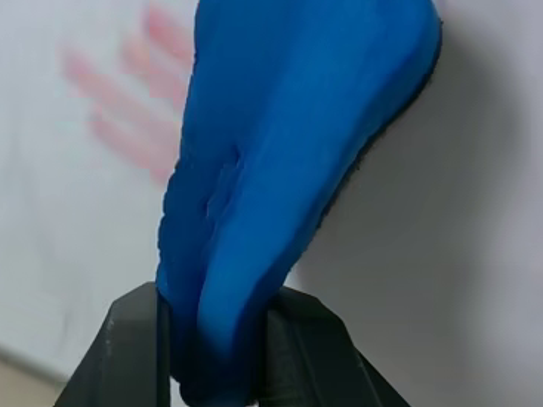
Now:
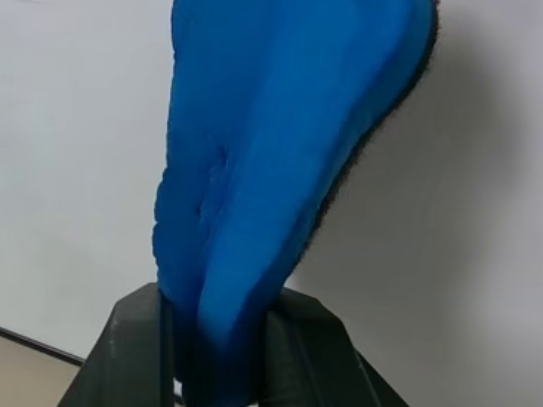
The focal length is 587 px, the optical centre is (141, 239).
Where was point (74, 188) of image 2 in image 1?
[85, 223]
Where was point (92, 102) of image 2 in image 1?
[99, 140]
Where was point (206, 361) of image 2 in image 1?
on the gripper
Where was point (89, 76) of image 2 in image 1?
[96, 115]
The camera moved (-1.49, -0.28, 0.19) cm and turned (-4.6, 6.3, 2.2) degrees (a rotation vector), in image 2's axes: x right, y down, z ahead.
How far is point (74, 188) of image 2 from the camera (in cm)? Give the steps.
Same point in image 1: (85, 223)
Lens distortion: small
With the camera's turn undone = (85, 223) rotated by (4.6, -6.3, -2.2) degrees = (17, 178)
Disparity in x = 17 − 74 = -57 px
Pixels from centre = 17 − 141 = -124 px
Depth = (focal length × move right − pixels from centre × move ahead) ÷ disparity = (587 × (-1.49) − (-124) × 0.19) ÷ (-57) = (-874.63 − (-23.56)) ÷ (-57) = -851.07 ÷ (-57) = 14.9 cm
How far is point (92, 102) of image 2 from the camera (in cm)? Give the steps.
Same point in image 1: (99, 140)
Lens distortion: small
With the camera's turn undone = (99, 140) rotated by (4.6, -6.3, -2.2) degrees = (27, 92)
Disparity in x = 27 − 92 = -65 px
Pixels from centre = 27 − 141 = -114 px
Depth = (focal length × move right − pixels from centre × move ahead) ÷ disparity = (587 × (-1.49) − (-114) × 0.19) ÷ (-65) = (-874.63 − (-21.66)) ÷ (-65) = -852.97 ÷ (-65) = 13.1 cm
